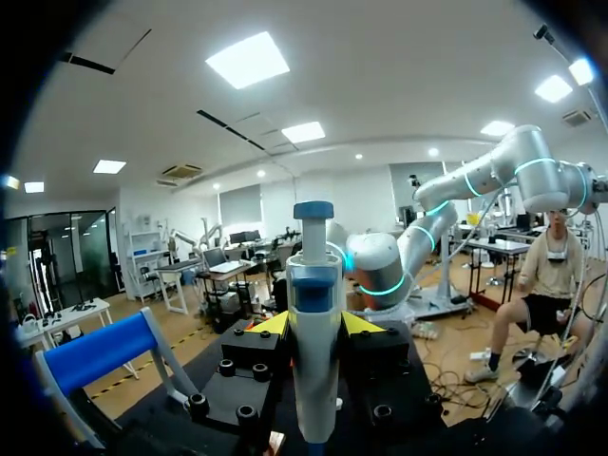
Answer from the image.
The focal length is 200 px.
From the camera's viewpoint, the closer of pixel x=392, y=246 and pixel x=179, y=141 is pixel x=392, y=246.
From the camera's viewpoint, the closer of pixel x=259, y=180 and pixel x=332, y=115 is pixel x=332, y=115.
From the camera's viewpoint, the closer of pixel x=210, y=173 and pixel x=332, y=123 is pixel x=332, y=123.
